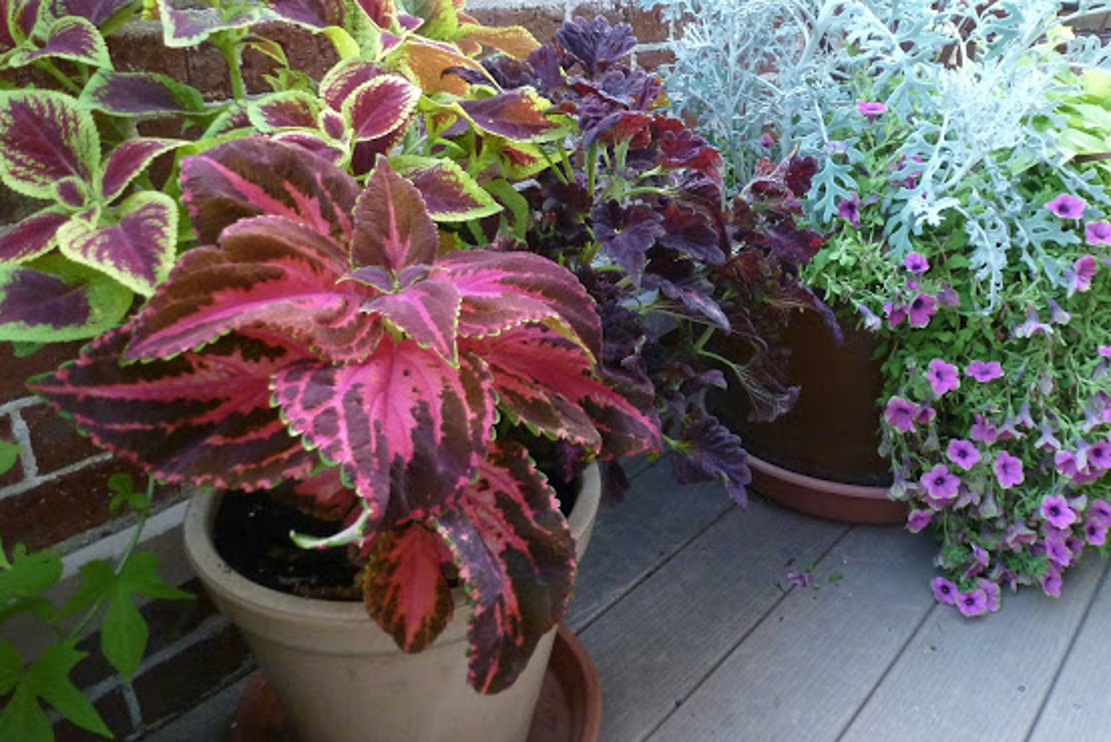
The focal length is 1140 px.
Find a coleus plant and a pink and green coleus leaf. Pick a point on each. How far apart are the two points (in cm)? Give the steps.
Coleus plant: pixel (366, 385), depth ~ 63.1 cm
Pink and green coleus leaf: pixel (185, 409), depth ~ 63.7 cm
Difference across the image ~ 10.3 cm
Depth difference = 63.7 - 63.1 = 0.6 cm
Distance = sqrt(difference across the image**2 + depth difference**2) = sqrt(10.3**2 + 0.6**2) = 10.3 cm
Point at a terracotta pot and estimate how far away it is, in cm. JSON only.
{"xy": [822, 431], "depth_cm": 116.4}
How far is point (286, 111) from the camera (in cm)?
72.6
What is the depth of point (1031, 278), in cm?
105.7
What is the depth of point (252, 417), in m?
0.647
